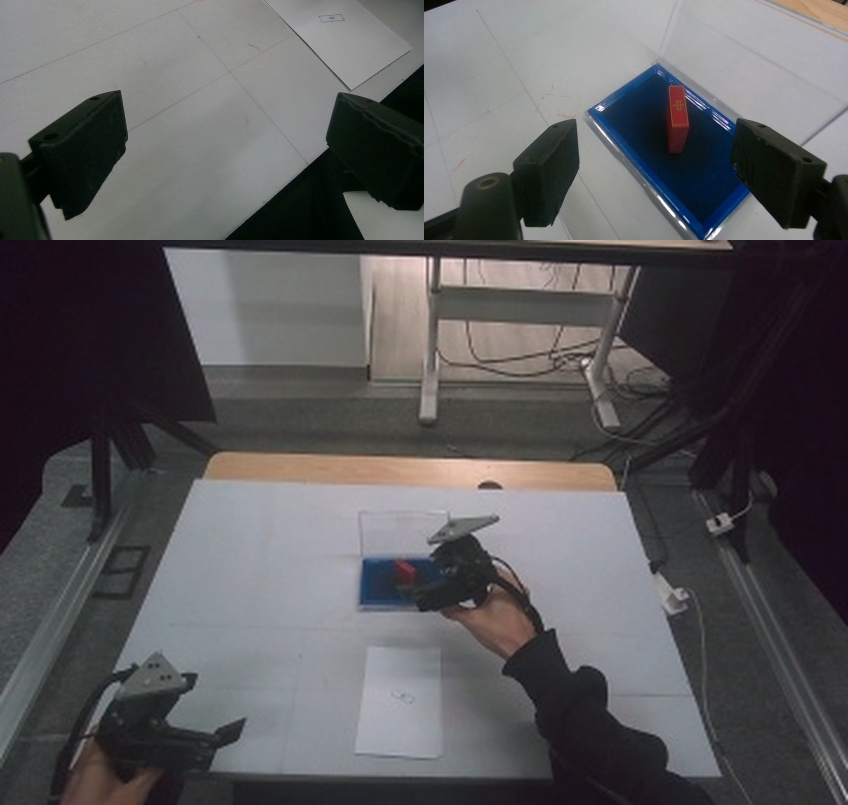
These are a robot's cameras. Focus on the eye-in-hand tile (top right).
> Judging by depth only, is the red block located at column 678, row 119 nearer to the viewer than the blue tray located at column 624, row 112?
yes
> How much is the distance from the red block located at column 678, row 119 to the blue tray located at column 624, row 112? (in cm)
6.7 centimeters
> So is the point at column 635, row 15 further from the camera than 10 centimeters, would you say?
yes
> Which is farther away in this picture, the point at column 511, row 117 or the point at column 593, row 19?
the point at column 593, row 19
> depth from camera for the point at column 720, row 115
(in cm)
17.7 centimeters
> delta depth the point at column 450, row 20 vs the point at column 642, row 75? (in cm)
10.2 centimeters
